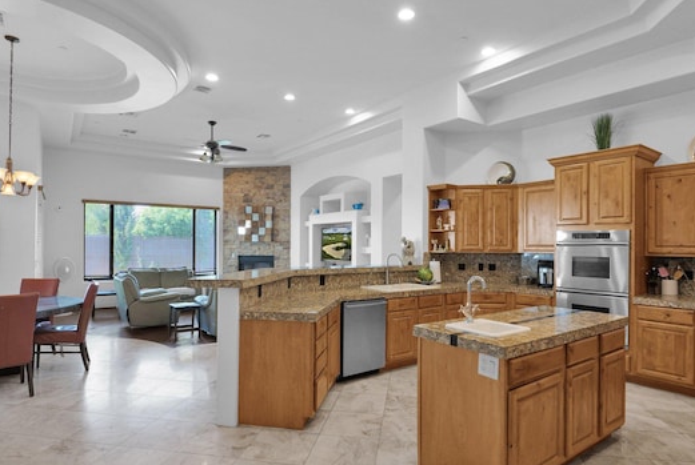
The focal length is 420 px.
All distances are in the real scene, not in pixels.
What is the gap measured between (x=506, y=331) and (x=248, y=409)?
2034 millimetres

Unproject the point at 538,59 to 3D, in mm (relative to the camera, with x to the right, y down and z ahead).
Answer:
(2140, -1946, 4837)

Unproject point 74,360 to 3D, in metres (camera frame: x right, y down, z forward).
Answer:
(-3.33, 1.56, 5.08)

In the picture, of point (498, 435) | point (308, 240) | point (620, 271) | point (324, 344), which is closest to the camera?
point (498, 435)

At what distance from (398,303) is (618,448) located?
231 cm

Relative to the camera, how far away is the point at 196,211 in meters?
10.4

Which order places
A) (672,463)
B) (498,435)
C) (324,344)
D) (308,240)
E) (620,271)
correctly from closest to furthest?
(498,435)
(672,463)
(324,344)
(620,271)
(308,240)

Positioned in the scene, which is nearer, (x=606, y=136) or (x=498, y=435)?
(x=498, y=435)

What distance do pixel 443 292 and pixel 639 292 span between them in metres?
2.01

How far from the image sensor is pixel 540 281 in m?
5.60

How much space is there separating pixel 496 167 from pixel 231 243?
671cm

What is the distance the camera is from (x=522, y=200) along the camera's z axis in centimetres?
570

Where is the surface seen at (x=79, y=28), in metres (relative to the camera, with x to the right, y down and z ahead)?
(-2.41, -1.83, 3.80)

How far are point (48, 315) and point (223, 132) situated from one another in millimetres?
4947

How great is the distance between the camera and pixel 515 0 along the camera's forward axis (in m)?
3.85

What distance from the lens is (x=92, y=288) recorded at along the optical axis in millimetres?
4707

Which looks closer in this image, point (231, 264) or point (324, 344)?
point (324, 344)

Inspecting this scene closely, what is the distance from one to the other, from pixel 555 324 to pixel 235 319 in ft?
7.50

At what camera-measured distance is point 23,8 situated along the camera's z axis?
135 inches

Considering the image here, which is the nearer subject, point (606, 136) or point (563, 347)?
point (563, 347)

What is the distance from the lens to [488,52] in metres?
4.90

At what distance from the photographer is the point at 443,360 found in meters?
2.53

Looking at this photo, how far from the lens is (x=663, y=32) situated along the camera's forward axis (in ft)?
13.2
